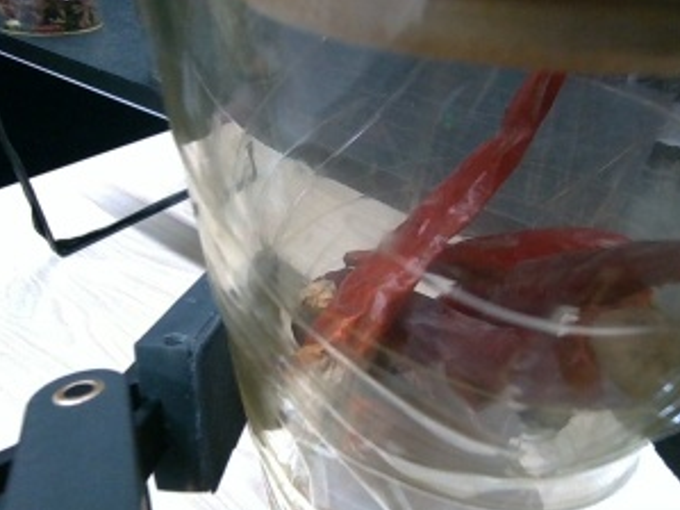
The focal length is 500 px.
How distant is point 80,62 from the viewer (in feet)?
0.993

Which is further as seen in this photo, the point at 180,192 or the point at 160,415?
the point at 180,192

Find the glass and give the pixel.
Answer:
(246, 151)

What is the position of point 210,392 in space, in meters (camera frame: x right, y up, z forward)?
(-0.019, -0.021, 0.077)

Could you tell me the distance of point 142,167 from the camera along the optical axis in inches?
26.23

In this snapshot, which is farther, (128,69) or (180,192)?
(180,192)

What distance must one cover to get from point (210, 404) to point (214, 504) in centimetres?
27.2

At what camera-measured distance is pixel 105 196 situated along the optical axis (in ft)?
1.987

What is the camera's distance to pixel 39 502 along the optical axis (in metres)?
0.052

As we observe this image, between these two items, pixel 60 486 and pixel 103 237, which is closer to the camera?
pixel 60 486

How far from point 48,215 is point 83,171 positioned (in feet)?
0.336

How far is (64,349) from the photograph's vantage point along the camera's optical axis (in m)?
0.414

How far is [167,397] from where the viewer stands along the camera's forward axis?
0.243ft

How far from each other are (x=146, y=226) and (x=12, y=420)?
0.786 feet

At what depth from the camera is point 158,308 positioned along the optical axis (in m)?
0.451

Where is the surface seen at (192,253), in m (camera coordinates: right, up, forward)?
(-0.147, 0.001, 0.513)

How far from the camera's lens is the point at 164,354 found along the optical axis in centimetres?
7.2
